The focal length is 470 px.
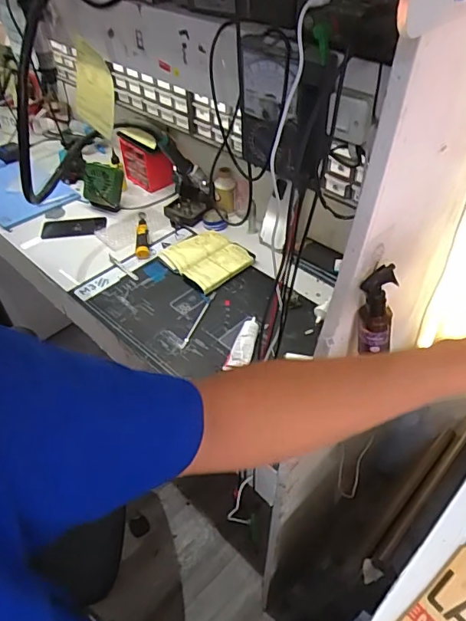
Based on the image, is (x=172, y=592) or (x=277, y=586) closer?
(x=277, y=586)

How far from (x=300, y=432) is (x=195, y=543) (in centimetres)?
113.0

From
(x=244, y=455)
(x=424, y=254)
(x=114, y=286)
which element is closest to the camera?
(x=244, y=455)

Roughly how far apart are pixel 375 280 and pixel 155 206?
735mm

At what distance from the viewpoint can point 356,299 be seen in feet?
1.718

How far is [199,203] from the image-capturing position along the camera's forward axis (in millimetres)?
1126

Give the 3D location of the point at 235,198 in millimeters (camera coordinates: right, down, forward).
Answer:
(6, -267, 1113)

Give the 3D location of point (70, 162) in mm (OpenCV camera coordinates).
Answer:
(-403, -369, 1164)

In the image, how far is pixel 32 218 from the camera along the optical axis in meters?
1.101

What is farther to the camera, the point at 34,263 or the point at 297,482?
the point at 34,263

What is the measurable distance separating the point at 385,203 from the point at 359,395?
0.576ft

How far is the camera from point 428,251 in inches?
25.35

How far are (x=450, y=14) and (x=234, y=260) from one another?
708mm

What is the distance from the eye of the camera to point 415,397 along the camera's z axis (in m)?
0.386

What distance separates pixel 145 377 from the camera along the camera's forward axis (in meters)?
0.362

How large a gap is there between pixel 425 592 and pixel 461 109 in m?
0.433

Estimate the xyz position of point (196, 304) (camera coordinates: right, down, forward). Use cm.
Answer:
(-7.3, -1.2, 94.1)

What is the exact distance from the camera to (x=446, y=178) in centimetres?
54.2

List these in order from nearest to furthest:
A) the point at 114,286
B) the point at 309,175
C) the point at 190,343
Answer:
the point at 309,175, the point at 190,343, the point at 114,286

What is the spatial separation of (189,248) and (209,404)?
27.03 inches

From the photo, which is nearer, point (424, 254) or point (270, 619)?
point (424, 254)

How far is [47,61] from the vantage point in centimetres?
77.9

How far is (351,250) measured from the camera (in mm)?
466
